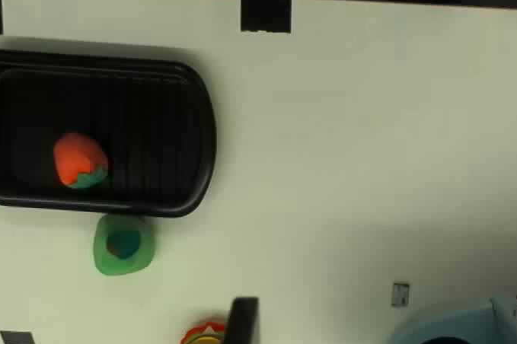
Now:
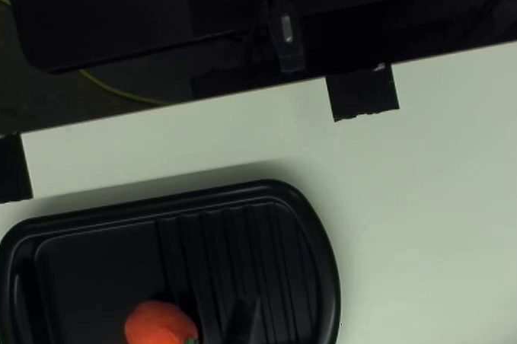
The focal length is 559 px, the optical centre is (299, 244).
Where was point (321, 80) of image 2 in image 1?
out of view
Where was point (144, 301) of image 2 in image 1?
[72, 132]
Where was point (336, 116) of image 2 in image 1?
[243, 27]
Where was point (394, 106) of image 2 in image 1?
[287, 30]
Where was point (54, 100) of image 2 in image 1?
out of view
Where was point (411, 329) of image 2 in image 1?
[265, 200]
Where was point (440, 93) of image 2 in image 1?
[322, 28]
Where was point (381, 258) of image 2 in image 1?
[254, 143]
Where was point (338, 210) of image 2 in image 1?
[230, 100]
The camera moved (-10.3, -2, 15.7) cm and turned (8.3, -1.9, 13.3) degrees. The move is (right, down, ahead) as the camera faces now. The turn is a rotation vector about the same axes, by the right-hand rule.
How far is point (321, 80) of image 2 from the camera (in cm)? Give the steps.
Match in image 1: out of view, so can't triangulate
Estimated depth ~ 41.7 cm
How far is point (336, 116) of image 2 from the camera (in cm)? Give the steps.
Match in image 1: (243, 27)
Lens distortion: small
Without the rotation = (243, 27) rotated by (-8.3, 1.9, -13.3) degrees = (226, 131)
Parallax in x = 226 - 336 = -110 px
Pixels from centre = 226 - 299 = -73 px
Depth = (focal length * move right - pixels from centre * move ahead) / parallax = (559 * (-10.3) - (-73) * 15.7) / (-110) = (-5757.7 - (-1146.1)) / (-110) = -4611.6 / (-110) = 41.9 cm
